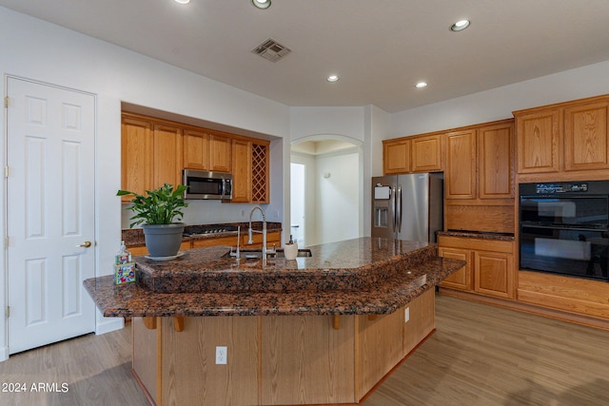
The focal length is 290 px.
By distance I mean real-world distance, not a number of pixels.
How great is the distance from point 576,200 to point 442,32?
7.42 ft

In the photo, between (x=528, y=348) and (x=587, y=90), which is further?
(x=587, y=90)

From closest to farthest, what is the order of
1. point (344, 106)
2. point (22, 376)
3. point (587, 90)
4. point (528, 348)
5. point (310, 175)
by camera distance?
point (22, 376), point (528, 348), point (587, 90), point (344, 106), point (310, 175)

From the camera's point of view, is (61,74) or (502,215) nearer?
(61,74)

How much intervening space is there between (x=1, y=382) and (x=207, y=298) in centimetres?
192

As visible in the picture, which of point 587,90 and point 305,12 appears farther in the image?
point 587,90

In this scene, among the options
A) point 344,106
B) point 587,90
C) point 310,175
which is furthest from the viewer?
point 310,175

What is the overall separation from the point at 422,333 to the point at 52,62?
13.9 feet

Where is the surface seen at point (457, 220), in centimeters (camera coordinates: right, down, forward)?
(232, 26, 439)

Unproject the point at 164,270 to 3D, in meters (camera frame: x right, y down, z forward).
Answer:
(-0.86, 0.41, 1.76)

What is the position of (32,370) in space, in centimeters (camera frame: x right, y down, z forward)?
(-215, 132, 228)

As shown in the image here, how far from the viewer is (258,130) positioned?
4.36 m

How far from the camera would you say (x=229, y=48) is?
301cm

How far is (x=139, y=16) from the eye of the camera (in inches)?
98.7

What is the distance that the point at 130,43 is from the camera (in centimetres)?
293

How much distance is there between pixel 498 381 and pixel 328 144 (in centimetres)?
561

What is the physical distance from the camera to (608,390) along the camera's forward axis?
6.68 feet

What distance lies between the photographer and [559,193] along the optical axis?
3158 millimetres

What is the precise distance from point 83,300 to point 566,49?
556 centimetres

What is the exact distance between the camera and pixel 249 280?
1.75 meters

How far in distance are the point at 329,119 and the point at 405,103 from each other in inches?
48.9

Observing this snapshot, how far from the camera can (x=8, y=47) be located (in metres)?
2.42

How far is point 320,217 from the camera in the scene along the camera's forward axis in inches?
288
